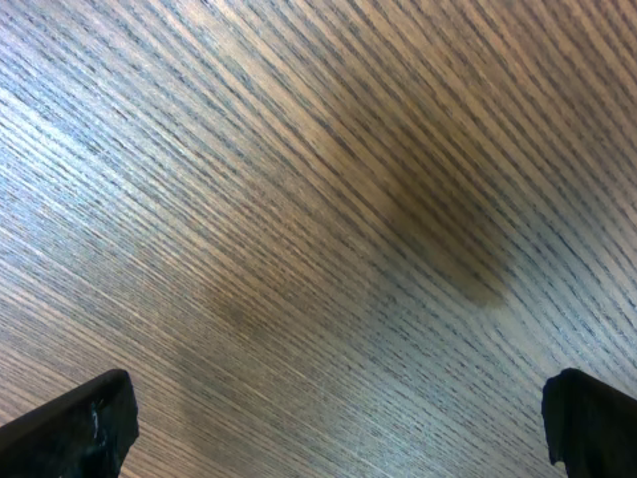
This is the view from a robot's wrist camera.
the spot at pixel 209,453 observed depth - 0.141m
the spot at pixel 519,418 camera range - 0.123m
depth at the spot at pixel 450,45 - 0.084m
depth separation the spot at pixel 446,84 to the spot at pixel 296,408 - 0.042m
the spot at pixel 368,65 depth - 0.088m
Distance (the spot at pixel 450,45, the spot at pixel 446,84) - 0.007m
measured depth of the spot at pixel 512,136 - 0.090m
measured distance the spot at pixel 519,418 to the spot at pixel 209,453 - 0.098m
